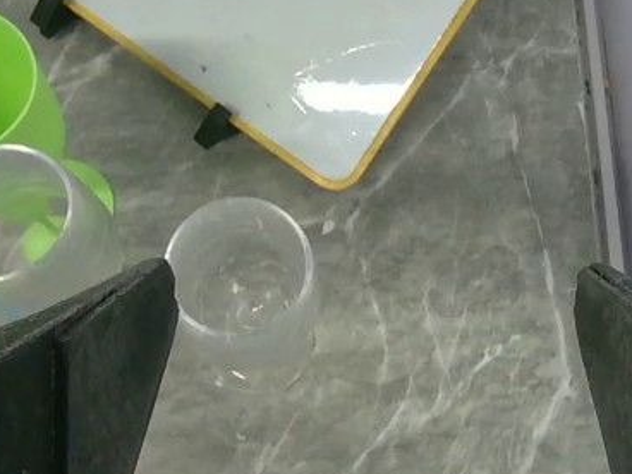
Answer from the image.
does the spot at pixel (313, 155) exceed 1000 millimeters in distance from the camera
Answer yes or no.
No.
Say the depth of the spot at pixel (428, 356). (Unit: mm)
It's about 443 millimeters away.
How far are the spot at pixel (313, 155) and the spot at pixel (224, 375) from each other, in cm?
About 15.1 centimeters.
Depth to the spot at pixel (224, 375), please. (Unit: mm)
Roughly 436 millimeters.
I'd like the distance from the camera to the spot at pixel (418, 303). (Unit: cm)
45.3 centimeters from the camera.
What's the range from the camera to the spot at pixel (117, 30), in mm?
I'd say 477 millimeters.
